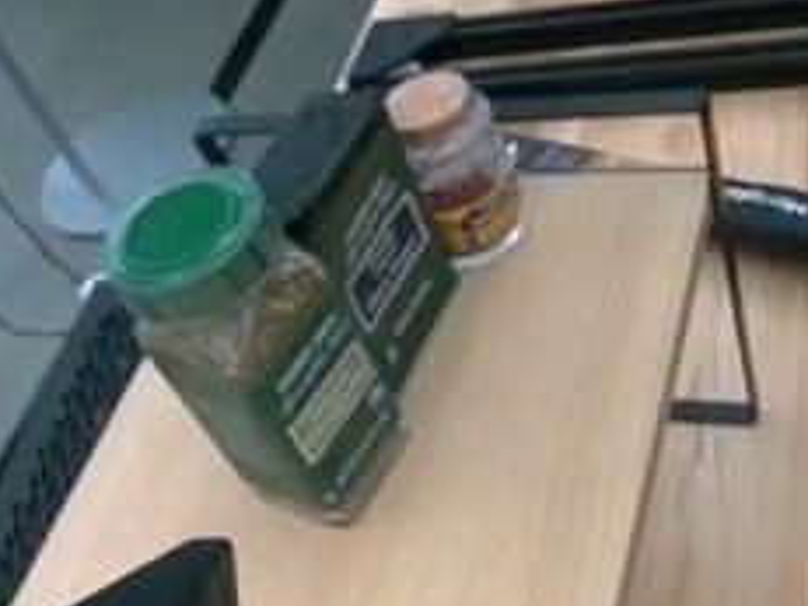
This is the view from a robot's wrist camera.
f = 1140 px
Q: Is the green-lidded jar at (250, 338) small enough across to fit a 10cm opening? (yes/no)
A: yes
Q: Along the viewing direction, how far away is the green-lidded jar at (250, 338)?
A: approximately 29.3cm
